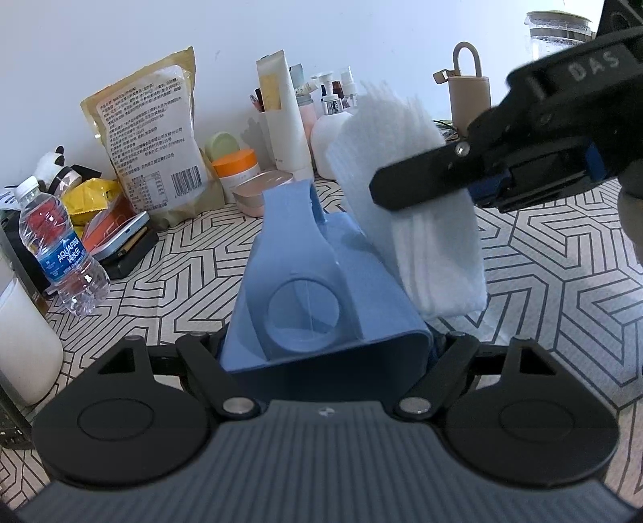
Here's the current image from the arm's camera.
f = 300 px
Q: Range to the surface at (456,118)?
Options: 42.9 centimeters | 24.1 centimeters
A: 42.9 centimeters
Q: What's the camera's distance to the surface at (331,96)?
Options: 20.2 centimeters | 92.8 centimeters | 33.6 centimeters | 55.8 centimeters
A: 33.6 centimeters
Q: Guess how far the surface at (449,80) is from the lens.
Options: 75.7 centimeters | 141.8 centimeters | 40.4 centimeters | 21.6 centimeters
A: 40.4 centimeters
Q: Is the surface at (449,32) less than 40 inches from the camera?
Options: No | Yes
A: Yes
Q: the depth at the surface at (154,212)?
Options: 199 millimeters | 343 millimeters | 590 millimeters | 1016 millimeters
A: 343 millimeters
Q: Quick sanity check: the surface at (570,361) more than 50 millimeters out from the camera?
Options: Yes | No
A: Yes
